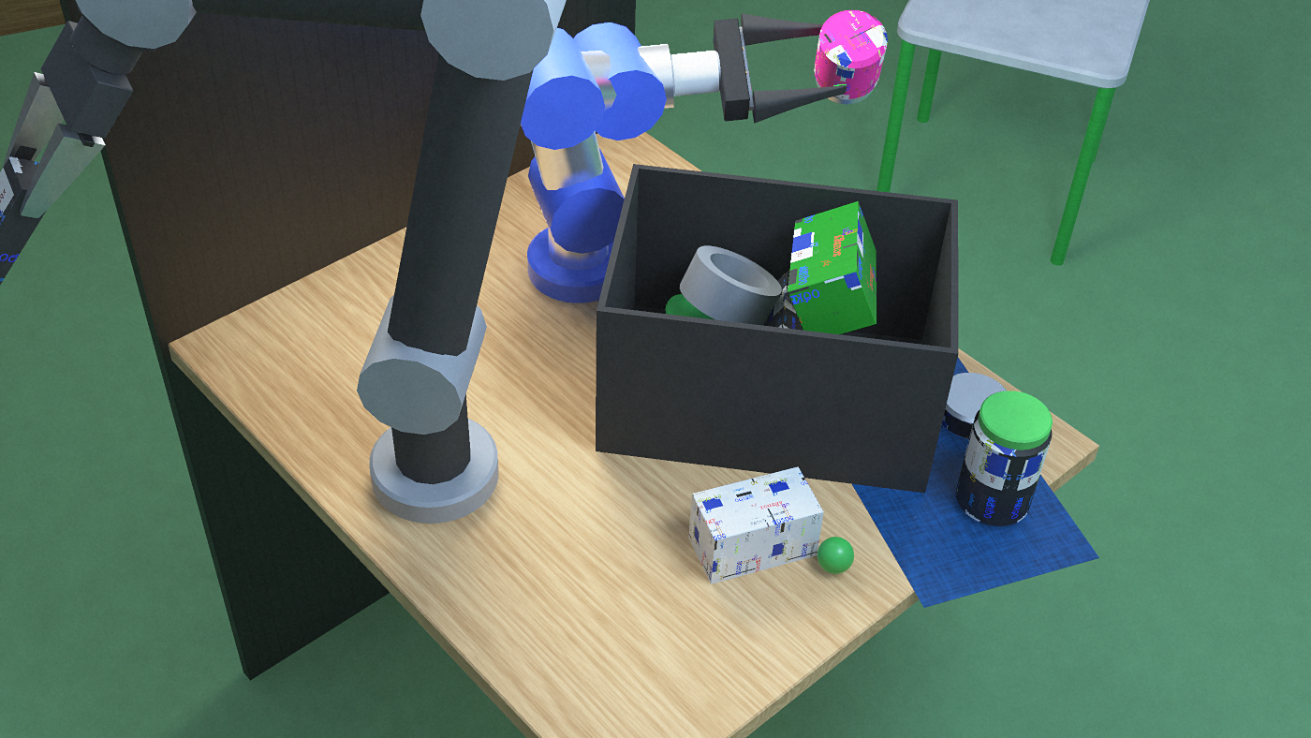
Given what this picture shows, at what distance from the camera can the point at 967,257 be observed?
3.145 metres

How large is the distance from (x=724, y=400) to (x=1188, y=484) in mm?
1371

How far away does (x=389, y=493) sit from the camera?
166.3cm

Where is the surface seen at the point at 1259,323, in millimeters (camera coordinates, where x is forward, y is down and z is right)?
(3028, -90, 1201)

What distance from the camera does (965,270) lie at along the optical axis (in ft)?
10.220

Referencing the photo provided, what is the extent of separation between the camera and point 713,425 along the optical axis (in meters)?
1.703

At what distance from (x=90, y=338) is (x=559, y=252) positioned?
1.358 metres

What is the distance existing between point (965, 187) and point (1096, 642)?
46.90 inches

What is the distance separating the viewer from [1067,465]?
5.805 feet

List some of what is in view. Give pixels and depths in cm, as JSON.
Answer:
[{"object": "ball", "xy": [835, 554], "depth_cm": 161.9}]

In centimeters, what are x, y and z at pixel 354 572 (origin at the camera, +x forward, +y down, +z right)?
(239.1, 32.0, -47.2)

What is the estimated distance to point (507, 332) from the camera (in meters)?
1.900

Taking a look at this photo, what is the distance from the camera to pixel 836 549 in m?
1.620

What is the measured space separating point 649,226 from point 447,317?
41.7 centimetres

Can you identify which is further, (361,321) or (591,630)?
(361,321)

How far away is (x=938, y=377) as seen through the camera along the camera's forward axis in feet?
5.266

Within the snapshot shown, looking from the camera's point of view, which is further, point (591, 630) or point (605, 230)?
point (605, 230)

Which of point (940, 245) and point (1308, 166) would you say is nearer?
point (940, 245)
